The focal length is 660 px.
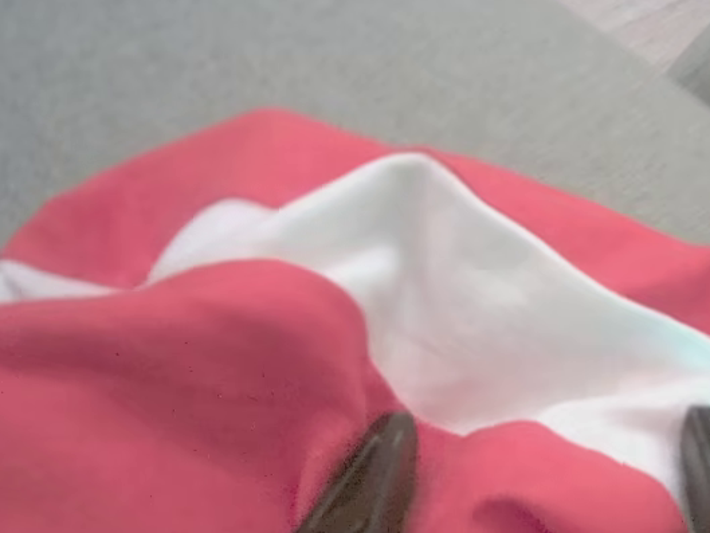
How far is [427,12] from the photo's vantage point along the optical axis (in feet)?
0.87

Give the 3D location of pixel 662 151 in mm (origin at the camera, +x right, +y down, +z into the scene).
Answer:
(105, -42, 222)

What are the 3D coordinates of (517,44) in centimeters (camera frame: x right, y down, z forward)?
(6.1, -8.3, 25.7)

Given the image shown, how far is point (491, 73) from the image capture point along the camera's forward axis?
0.791ft

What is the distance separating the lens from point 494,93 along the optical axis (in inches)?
9.17

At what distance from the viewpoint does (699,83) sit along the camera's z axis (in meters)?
0.39

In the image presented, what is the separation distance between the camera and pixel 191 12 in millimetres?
249

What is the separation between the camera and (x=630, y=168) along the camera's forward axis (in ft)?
0.70

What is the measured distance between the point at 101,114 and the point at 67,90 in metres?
0.01

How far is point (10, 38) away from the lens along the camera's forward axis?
237mm

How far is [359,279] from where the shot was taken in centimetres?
10.9

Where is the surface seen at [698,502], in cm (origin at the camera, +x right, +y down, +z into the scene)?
(4.5, 3.1, 7.8)

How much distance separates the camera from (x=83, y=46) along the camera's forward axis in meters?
0.23
